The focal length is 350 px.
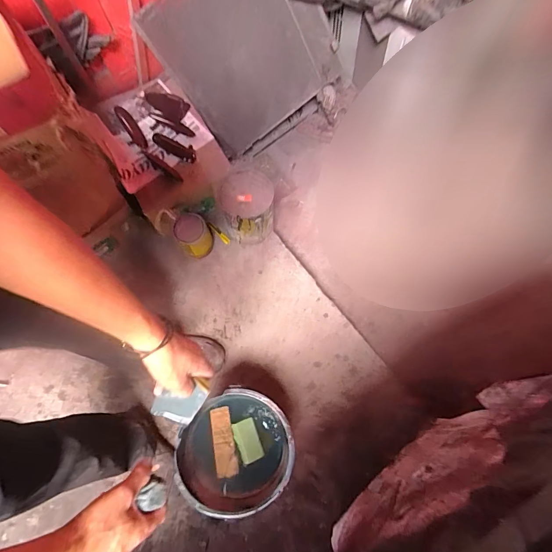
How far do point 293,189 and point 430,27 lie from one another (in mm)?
607

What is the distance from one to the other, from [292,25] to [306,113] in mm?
317

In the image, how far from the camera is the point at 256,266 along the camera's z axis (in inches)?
44.36

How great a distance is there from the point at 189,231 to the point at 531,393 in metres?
0.89

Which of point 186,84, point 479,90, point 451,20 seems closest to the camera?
point 451,20

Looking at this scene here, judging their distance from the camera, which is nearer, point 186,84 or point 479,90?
point 479,90

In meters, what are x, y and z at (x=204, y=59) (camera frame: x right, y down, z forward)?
(-0.230, -0.694, 1.121)

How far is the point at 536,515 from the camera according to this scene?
39.9cm

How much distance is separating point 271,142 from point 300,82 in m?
0.25

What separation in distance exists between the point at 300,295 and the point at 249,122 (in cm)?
64.0

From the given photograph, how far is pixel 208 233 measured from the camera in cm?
114.1

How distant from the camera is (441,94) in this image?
1059 millimetres

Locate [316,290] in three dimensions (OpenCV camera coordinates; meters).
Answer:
(0.126, 0.046, 1.088)

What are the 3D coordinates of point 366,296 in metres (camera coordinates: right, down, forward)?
(0.286, 0.066, 1.108)

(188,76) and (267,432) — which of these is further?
(188,76)

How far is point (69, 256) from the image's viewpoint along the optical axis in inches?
12.47

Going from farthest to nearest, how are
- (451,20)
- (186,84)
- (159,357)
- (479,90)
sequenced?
(186,84) > (479,90) > (451,20) > (159,357)

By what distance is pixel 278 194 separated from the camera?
1.30 m

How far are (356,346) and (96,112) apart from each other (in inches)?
41.58

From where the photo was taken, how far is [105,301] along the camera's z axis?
36.4cm

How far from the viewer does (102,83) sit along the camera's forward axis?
45.90 inches

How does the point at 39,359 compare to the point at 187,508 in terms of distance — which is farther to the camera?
the point at 39,359

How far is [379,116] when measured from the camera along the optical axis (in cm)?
120.7
